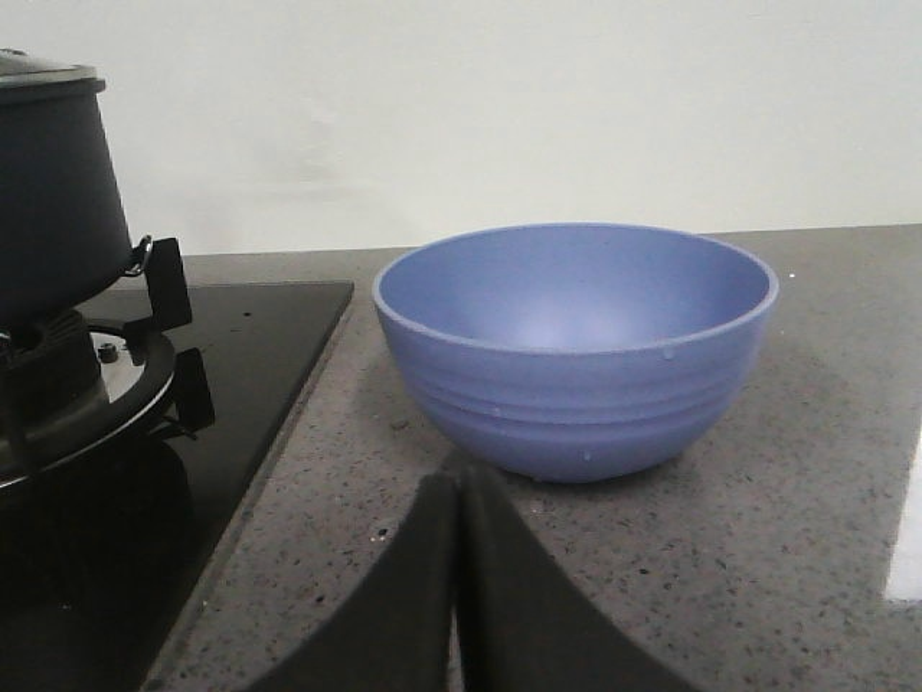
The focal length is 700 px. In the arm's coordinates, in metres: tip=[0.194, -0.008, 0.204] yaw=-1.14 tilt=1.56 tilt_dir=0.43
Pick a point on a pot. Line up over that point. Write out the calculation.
Pot: at (51, 189)
Where the gripper would land: below the image
Error right in the image ≈ -0.152 m
Error up in the image ≈ 0.177 m
Image right, in the arm's axes = (cos(yaw), sin(yaw)) = (cos(-1.14), sin(-1.14)) = (0.418, -0.909)
Image up, in the arm's axes = (-sin(yaw), cos(yaw)) = (0.909, 0.418)
Move = error right · image right + error up · image up = -0.152 · (0.418, -0.909) + 0.177 · (0.909, 0.418) = (0.097, 0.212) m
Goal = tip + move = (0.194, -0.008) + (0.097, 0.212) = (0.291, 0.204) m
Length of the move = √(0.097² + 0.212²) = 0.233 m
Lined up before the move (within 0.02 m)? 0.233 ≥ 0.02, so no
